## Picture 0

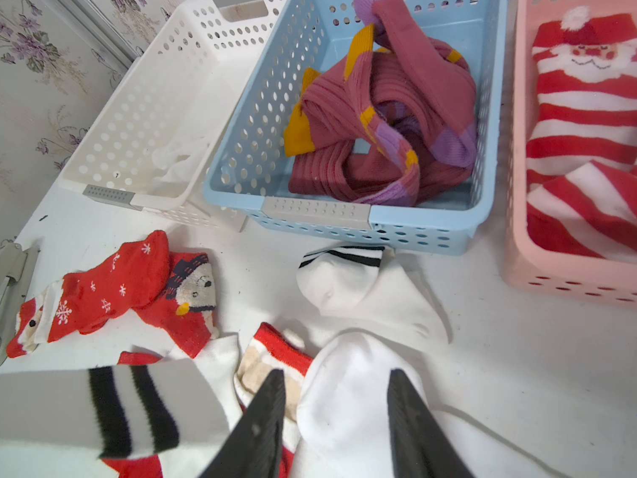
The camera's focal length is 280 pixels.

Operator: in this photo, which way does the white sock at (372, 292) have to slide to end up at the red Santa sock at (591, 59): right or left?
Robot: Right.
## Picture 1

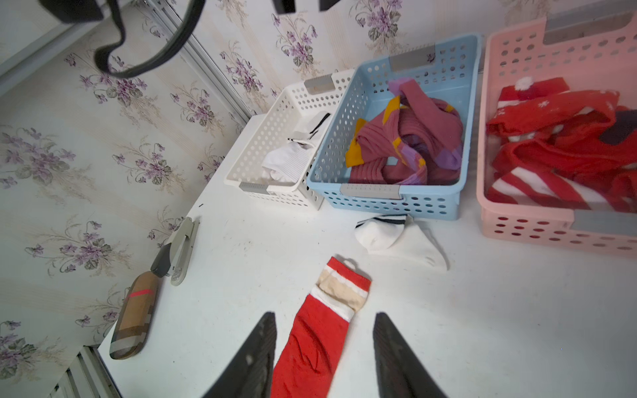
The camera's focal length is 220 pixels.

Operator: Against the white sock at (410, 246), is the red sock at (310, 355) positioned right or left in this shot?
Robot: Left.
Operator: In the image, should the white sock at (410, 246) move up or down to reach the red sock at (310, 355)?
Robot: Down.
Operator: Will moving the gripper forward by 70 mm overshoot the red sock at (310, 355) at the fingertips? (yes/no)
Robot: No.
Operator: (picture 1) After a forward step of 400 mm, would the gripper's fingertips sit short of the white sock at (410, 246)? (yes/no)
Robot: No.
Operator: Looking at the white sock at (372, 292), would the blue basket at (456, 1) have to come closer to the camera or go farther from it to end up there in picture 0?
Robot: Closer.
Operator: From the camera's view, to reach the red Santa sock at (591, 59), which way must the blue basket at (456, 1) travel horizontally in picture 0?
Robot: Right.
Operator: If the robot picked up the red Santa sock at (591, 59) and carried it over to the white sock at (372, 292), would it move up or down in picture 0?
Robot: Down.
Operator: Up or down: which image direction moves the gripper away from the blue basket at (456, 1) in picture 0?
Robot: Down.
